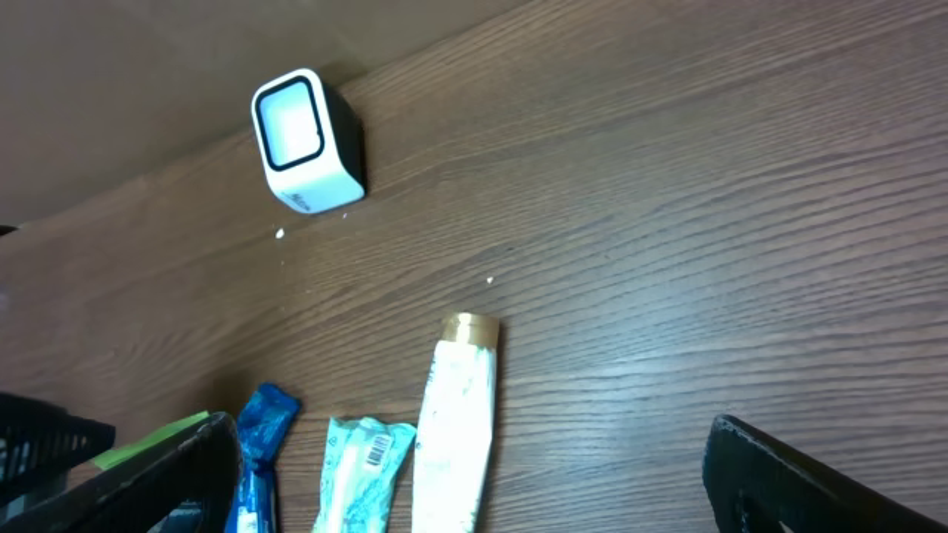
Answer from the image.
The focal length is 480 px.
Suppose the white tube is dragged straight away from the white barcode scanner. Which way does it move in the camera's view, right or left?
Answer:
Right
To guide a person at the camera from the white barcode scanner to the white tube, do I say go right or left?
Answer:
Right
